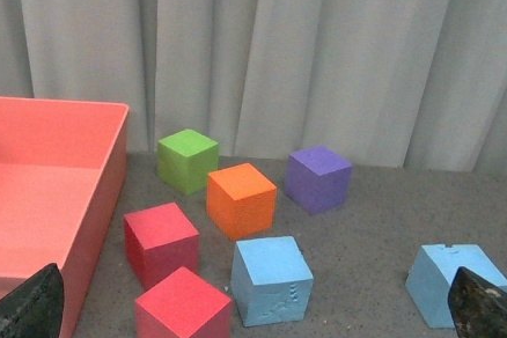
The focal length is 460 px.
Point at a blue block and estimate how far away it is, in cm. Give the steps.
Pixel: (271, 274)
Edges: (267, 239), (275, 321)
Apparent size = √((275 - 267)² + (321 - 239)²) = 82 px
True size ≈ 8.0 cm
Depth = focal length × true size / apparent size = 460 × 8.0 / 82 = 44.9 cm
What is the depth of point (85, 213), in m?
0.413
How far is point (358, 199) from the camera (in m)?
0.643
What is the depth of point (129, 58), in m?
0.640
